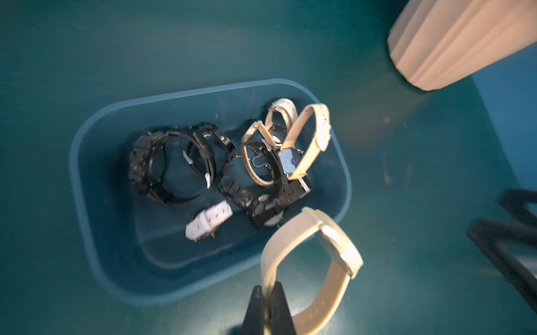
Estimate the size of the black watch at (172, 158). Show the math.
Physical size ~ 7.1 cm
Opposite edges: (172, 131), (172, 203)
Size in pixels = 203 - 131 = 72 px
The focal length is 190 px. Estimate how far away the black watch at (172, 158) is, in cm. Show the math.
Depth = focal length * physical size / size in pixels = 190 * 7.1 / 72 = 18.7 cm
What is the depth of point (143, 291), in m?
0.150
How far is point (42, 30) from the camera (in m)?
0.215
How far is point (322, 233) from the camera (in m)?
0.095
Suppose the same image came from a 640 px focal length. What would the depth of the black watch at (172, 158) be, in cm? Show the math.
Depth = focal length * physical size / size in pixels = 640 * 7.1 / 72 = 63.1 cm
